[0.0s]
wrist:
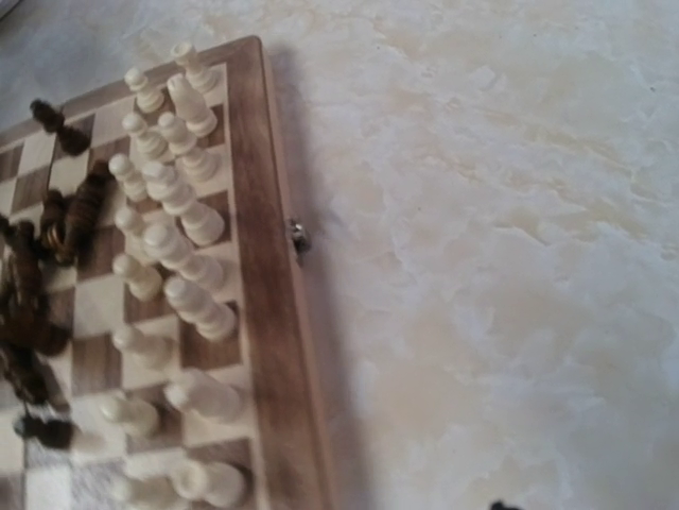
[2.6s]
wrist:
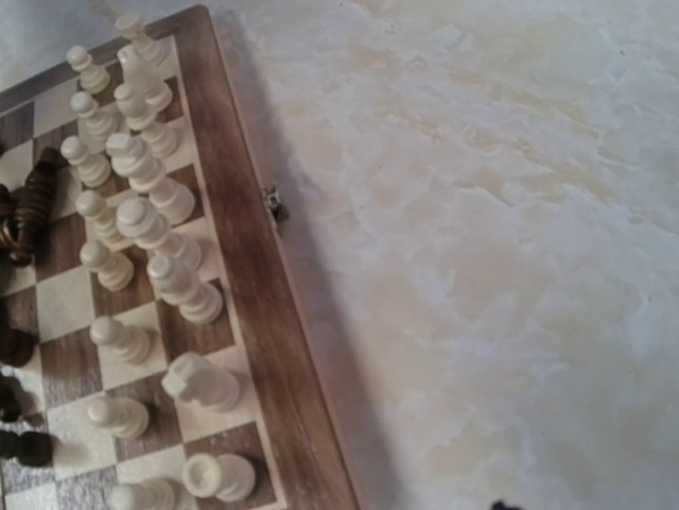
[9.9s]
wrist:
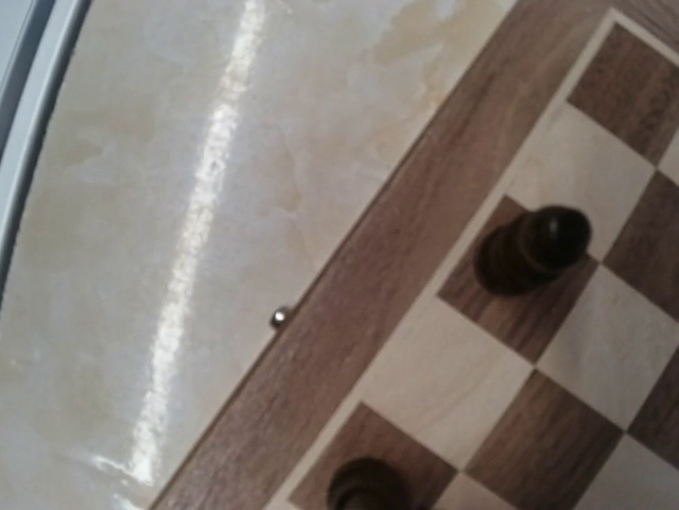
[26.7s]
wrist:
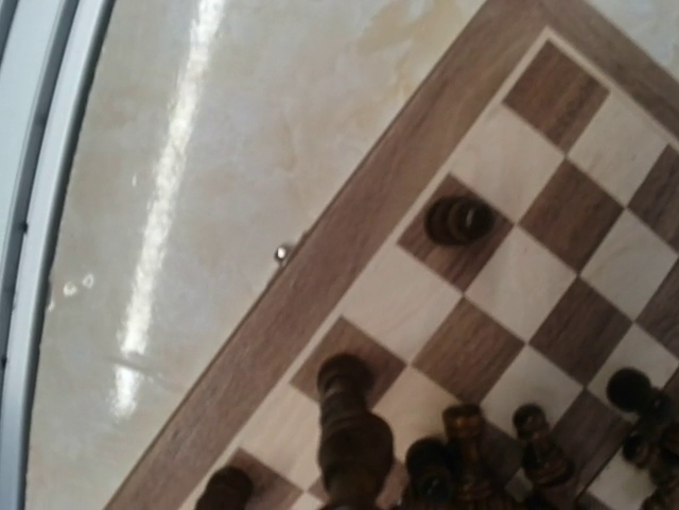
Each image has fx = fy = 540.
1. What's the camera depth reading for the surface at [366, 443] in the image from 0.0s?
0.224 meters
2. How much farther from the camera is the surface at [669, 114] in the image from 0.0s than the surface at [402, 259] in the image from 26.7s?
0.073 meters
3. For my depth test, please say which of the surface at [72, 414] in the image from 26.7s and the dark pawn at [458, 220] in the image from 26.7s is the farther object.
The surface at [72, 414] in the image from 26.7s
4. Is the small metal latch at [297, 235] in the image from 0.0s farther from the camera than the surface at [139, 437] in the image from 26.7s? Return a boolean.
True
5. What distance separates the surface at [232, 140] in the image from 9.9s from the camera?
0.160 meters
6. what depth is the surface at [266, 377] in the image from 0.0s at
0.220 meters
